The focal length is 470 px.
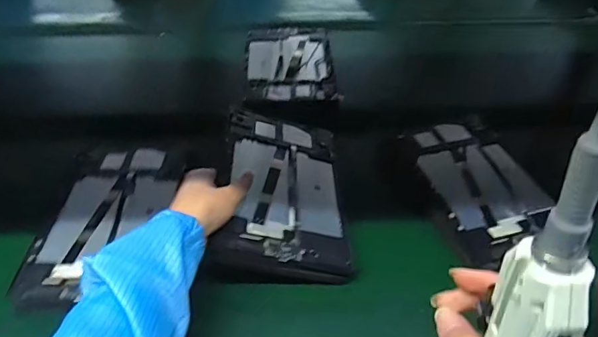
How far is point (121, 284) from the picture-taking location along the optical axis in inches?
14.03

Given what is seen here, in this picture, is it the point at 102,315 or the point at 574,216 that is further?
the point at 102,315

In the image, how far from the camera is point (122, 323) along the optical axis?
1.116 feet

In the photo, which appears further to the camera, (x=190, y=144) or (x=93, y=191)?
(x=190, y=144)

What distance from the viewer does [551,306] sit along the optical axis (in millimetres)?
195

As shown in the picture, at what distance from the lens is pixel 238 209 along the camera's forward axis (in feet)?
1.68

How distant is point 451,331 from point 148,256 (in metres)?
0.24

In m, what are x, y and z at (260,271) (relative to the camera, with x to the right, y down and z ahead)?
(-0.039, 0.104, 0.475)

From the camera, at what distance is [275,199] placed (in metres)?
0.54

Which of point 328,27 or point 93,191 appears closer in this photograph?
point 93,191

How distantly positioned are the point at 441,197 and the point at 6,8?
4.007ft

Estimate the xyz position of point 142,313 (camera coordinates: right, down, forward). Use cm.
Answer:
(-11.6, 10.7, 34.9)

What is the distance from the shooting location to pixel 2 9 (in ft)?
3.99

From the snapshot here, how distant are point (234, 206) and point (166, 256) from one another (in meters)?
0.12

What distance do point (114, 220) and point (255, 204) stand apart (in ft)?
0.56

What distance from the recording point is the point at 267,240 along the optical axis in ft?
1.60

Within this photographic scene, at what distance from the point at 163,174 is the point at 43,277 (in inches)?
7.26

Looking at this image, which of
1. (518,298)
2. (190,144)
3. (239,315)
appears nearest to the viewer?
(518,298)

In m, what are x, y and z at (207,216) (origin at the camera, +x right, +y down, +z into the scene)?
(-0.086, 0.045, 0.445)

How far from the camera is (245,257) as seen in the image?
471mm

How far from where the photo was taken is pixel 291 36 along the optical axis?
0.88 meters

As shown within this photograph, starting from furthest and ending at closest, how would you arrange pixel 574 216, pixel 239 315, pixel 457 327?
pixel 239 315 → pixel 457 327 → pixel 574 216

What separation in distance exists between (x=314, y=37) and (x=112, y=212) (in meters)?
0.50
